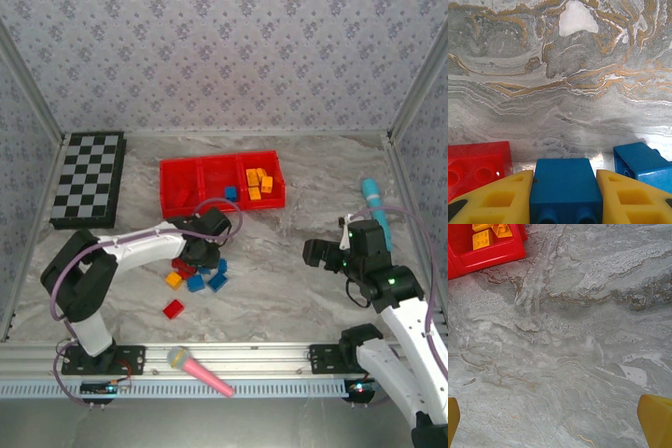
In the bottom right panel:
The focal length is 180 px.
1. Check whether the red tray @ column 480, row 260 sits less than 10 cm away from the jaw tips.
nope
